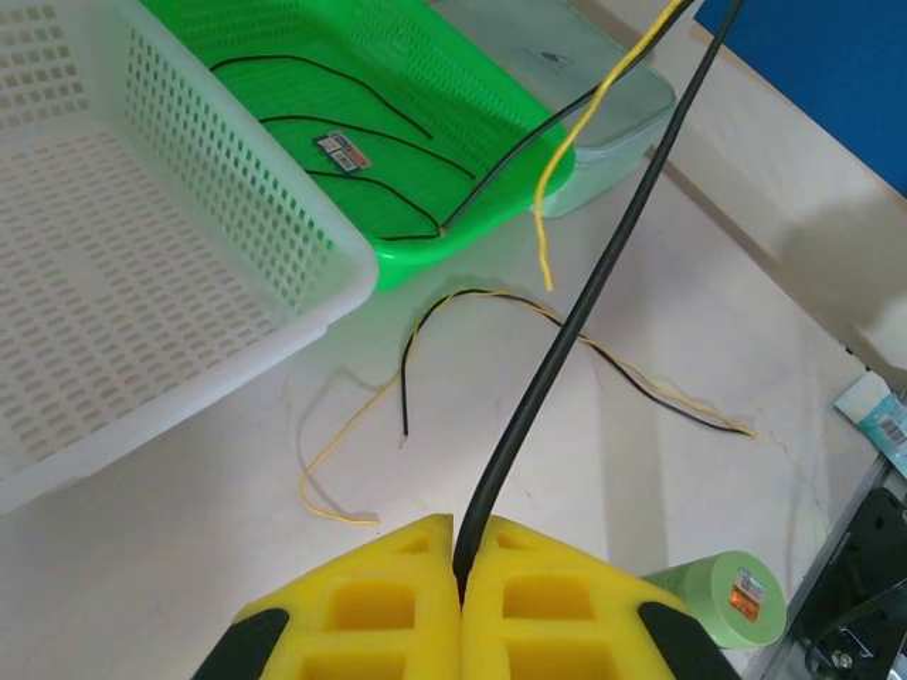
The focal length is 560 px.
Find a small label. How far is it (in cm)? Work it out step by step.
Pixel: (747, 594)
Endpoints: (741, 613), (754, 579)
Span in the image = √((754 − 741)² + (613 − 579)²) = 36 px
True span ≈ 2.1 cm
Distance = focal length × true span / span in the image = 560 × 2.1 / 36 = 32.7 cm
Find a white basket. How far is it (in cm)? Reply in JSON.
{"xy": [175, 255], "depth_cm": 42.8}
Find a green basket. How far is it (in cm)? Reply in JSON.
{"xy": [423, 77], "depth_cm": 57.5}
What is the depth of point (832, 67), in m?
0.595
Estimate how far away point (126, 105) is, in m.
0.456
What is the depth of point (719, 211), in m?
0.751
